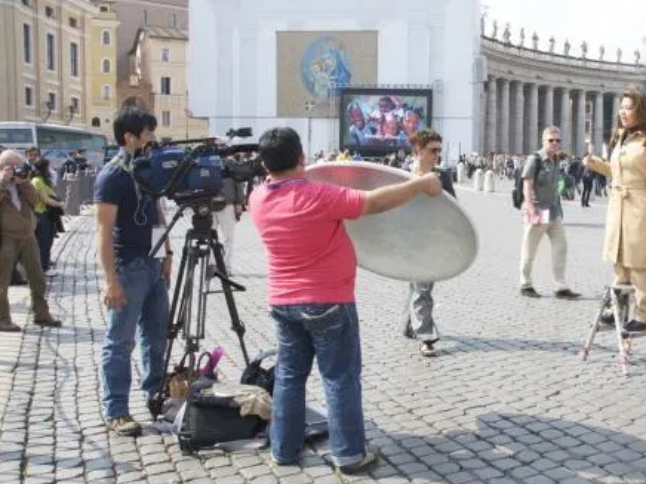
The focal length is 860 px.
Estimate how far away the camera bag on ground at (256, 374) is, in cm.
491.0
